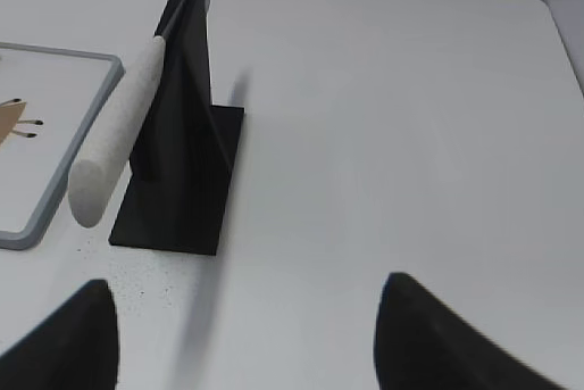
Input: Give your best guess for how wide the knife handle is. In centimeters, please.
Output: about 2.2cm
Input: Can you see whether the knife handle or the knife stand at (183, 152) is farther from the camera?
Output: the knife stand
